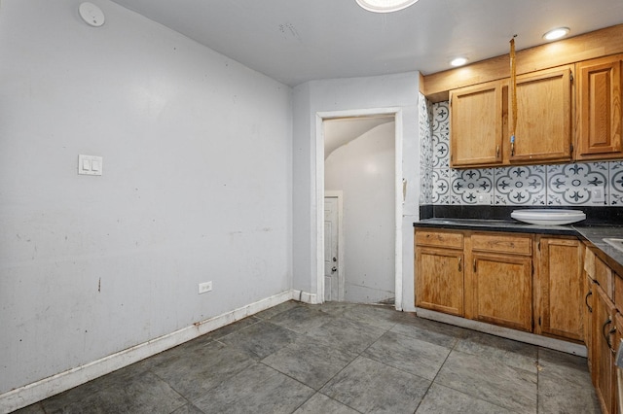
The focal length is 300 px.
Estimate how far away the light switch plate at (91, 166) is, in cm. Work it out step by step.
Opposite edges: (77, 165), (102, 165)
True size ≈ 15.4 cm
Size in pixels = 102 - 77 = 25 px
Distance from the camera = focal length * true size / size in pixels = 300 * 15.4 / 25 = 184.8 cm
